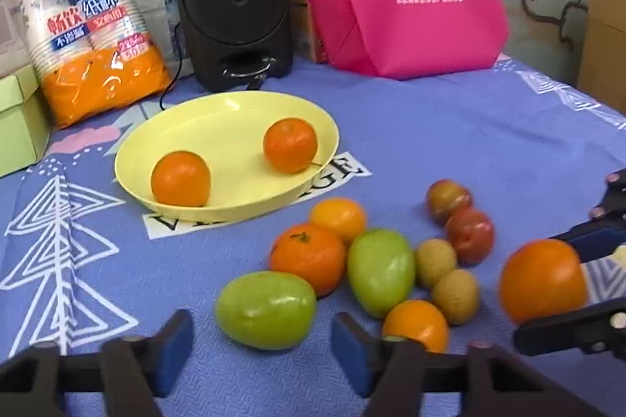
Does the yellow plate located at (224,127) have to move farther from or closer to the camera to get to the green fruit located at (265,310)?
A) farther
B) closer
B

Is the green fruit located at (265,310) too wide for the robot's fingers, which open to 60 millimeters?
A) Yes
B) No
B

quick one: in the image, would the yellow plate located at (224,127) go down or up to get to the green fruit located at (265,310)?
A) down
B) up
A

